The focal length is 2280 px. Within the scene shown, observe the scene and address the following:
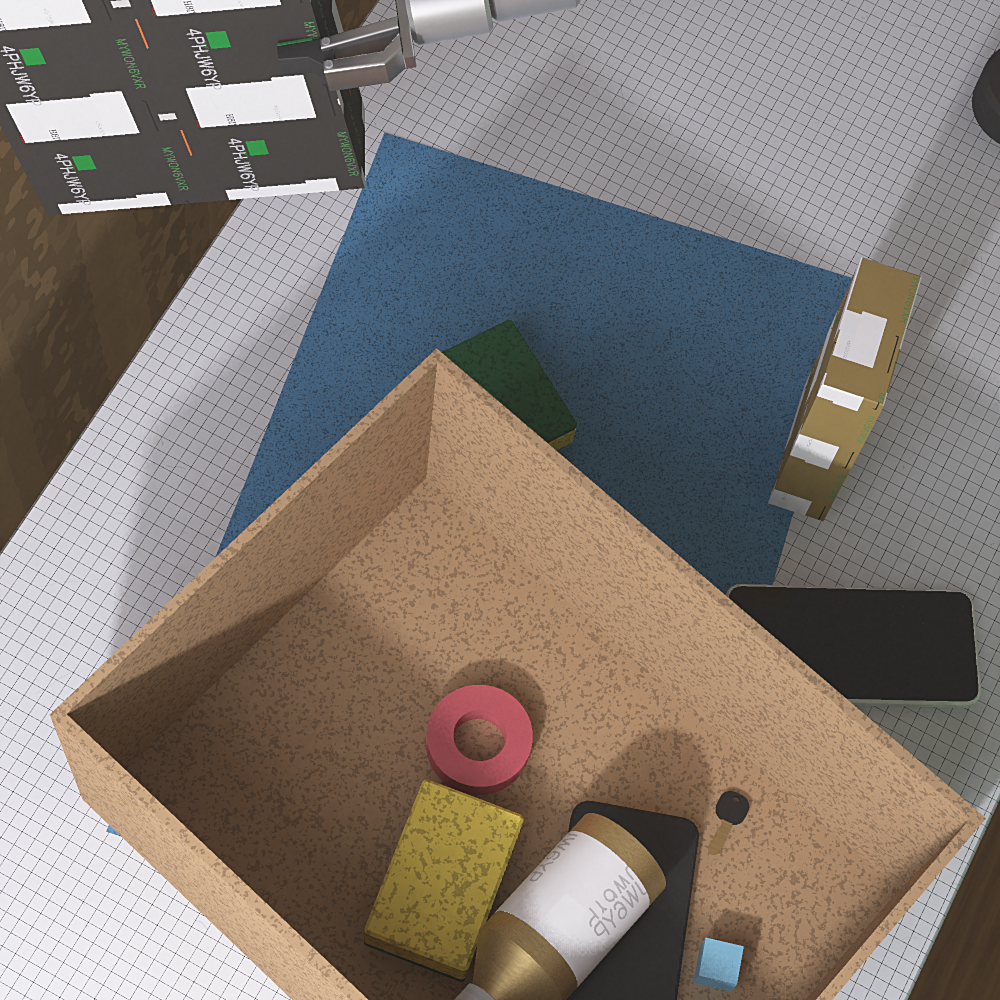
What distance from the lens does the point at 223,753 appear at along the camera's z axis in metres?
1.373

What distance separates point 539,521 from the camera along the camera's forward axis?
4.467 feet

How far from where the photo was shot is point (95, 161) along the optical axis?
1326 millimetres

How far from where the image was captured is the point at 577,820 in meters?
1.364

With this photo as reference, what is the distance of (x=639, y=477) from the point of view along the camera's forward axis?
4.806ft

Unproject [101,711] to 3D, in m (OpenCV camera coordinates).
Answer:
(-0.218, 0.116, 1.249)

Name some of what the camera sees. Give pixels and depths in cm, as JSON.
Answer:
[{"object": "cube", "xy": [718, 964], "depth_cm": 132.1}, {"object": "sponge", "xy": [443, 880], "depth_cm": 131.7}]

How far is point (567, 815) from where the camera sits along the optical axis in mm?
1373

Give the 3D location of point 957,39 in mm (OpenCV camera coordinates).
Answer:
(323, -325, 1612)

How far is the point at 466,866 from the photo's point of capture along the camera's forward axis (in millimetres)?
1321

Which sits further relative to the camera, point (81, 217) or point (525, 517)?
point (81, 217)

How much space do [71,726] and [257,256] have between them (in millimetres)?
421

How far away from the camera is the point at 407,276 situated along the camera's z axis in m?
1.510

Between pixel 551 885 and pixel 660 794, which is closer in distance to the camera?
pixel 551 885

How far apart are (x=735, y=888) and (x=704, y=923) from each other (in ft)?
0.095

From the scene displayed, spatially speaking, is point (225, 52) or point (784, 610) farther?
point (784, 610)

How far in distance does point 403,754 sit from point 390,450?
18.7cm

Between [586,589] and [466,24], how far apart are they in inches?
14.02
